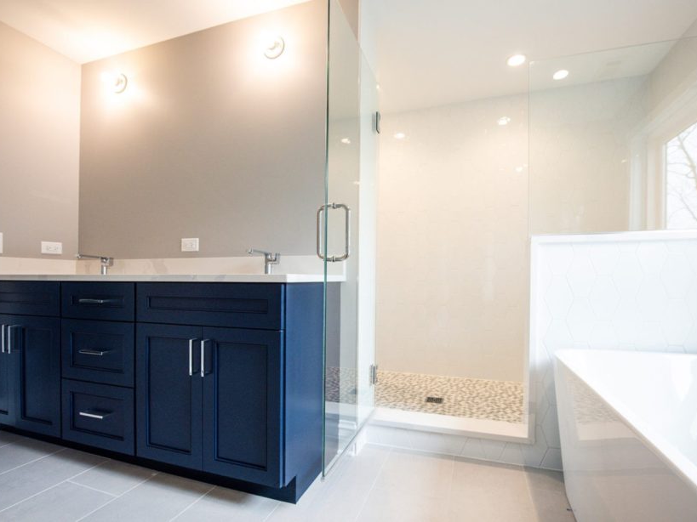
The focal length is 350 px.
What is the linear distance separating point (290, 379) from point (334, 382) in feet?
0.93

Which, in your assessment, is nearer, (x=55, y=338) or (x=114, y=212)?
(x=55, y=338)

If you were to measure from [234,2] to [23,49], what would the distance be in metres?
1.50

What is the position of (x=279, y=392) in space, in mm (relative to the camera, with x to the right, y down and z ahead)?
(-258, 488, 1301)

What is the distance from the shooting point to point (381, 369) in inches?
134

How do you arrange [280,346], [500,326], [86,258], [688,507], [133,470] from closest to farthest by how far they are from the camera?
1. [688,507]
2. [280,346]
3. [133,470]
4. [86,258]
5. [500,326]

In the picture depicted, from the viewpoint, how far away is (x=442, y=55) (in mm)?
2520

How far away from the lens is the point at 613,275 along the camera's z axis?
173cm

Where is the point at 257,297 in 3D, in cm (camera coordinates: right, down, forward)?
(-35, 14, 135)

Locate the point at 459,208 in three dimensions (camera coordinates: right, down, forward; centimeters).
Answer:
(99, -47, 316)

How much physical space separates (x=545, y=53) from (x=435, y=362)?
2.55 m

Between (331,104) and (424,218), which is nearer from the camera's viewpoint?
(331,104)

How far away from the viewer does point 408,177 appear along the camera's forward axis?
3.33 meters

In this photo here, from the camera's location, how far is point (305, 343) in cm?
148

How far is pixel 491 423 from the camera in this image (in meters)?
1.91

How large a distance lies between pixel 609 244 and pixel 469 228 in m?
1.41

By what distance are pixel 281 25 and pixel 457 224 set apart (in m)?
2.05

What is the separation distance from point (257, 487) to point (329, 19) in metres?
1.87

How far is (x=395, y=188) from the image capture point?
3.37m

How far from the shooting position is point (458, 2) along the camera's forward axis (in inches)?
80.4

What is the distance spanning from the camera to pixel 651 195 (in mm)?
1763

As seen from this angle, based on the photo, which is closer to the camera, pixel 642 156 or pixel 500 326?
pixel 642 156

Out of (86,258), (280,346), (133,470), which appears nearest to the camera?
(280,346)
